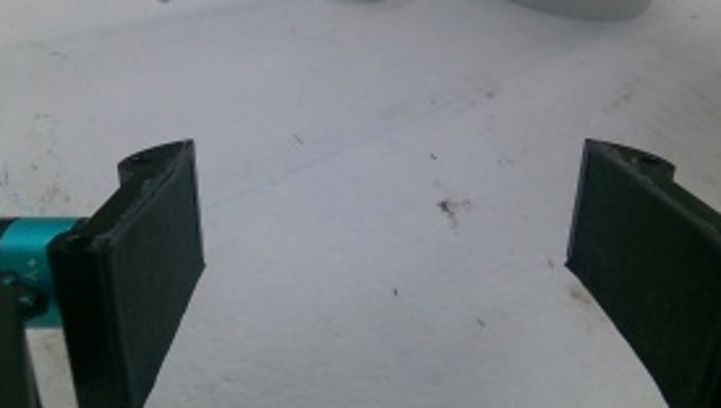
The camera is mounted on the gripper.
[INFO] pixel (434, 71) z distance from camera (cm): 25
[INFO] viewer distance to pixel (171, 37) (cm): 23
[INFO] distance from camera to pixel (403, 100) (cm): 24
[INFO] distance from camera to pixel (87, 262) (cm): 7
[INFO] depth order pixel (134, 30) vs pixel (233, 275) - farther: pixel (134, 30)
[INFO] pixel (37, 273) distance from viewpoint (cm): 8
